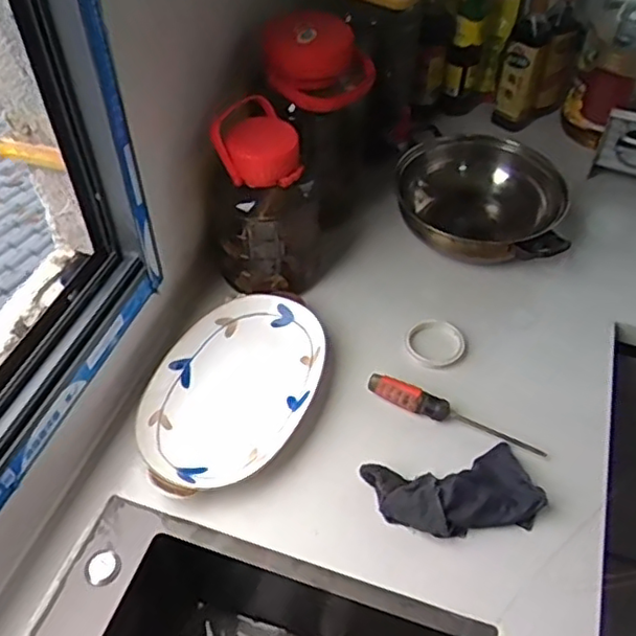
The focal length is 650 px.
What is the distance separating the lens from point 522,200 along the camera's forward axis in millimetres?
1097

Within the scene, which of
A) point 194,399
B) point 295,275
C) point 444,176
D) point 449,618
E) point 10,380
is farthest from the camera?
point 444,176

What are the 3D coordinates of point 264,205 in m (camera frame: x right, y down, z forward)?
(-0.070, -0.147, 0.851)

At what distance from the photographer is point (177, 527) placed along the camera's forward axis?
0.73 m

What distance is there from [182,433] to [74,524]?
0.15 m

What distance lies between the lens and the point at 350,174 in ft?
3.38

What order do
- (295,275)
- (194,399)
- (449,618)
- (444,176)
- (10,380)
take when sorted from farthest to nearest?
(444,176), (295,275), (194,399), (10,380), (449,618)

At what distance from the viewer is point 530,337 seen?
44.53 inches

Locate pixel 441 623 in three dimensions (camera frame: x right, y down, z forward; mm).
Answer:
(127, 315, 671)

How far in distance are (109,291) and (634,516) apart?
111.4 centimetres

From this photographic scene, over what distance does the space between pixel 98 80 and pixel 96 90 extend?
0.042 feet

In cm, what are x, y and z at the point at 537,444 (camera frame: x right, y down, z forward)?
(26.8, 15.4, 79.9)

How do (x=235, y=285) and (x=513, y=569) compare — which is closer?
(x=513, y=569)

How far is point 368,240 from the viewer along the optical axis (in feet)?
3.59

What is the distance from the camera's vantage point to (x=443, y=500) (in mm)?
713

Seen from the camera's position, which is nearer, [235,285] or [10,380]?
[10,380]

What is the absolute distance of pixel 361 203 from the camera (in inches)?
42.85

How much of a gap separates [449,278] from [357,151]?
25.7cm

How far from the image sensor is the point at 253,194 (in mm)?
838

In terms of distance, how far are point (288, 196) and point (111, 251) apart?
0.24 meters

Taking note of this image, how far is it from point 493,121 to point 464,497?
0.83m

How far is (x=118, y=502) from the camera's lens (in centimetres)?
74.8

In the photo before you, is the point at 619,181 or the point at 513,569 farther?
the point at 619,181
